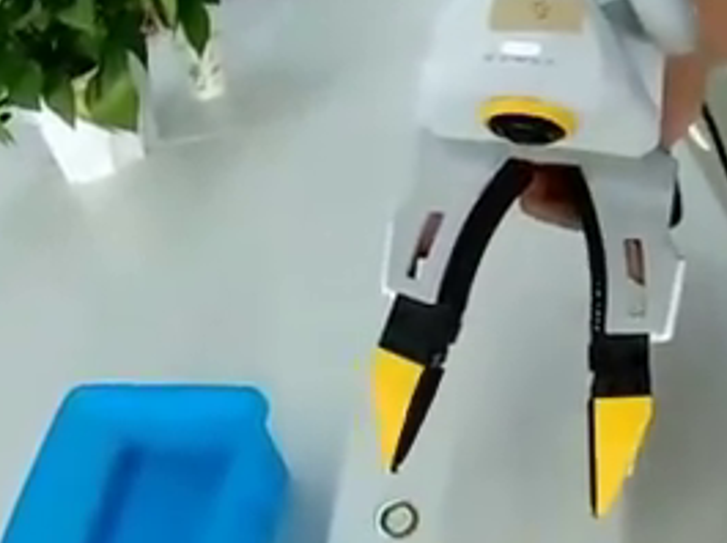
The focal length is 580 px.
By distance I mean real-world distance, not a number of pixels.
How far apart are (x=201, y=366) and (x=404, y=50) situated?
57.5 cm

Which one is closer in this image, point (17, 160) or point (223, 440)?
point (223, 440)

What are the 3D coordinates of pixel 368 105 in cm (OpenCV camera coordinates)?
(0.2, -18.1, 61.7)

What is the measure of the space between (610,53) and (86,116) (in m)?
0.53

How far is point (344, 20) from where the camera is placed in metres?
0.98

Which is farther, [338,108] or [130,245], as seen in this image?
[338,108]

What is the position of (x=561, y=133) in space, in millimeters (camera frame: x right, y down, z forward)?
(54, -40, 152)

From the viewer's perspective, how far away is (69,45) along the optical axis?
1.603ft

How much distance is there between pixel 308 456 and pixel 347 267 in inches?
5.89

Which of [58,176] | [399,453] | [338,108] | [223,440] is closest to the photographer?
[399,453]

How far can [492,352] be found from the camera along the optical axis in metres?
0.31

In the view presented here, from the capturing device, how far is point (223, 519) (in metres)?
0.20

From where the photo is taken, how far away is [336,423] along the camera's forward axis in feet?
0.96

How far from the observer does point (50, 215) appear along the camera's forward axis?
0.59 meters

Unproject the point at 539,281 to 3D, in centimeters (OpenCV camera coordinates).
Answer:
(10.8, 0.5, 34.6)

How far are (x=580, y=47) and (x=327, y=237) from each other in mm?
309

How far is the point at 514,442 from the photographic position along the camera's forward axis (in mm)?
261

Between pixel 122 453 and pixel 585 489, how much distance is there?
24.2cm

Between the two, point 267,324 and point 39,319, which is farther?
point 39,319

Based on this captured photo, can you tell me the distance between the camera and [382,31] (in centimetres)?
86.7

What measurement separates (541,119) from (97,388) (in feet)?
0.81

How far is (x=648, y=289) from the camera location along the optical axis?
7.09 inches

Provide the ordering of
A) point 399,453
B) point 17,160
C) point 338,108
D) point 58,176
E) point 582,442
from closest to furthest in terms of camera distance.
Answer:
point 399,453 < point 582,442 < point 338,108 < point 58,176 < point 17,160
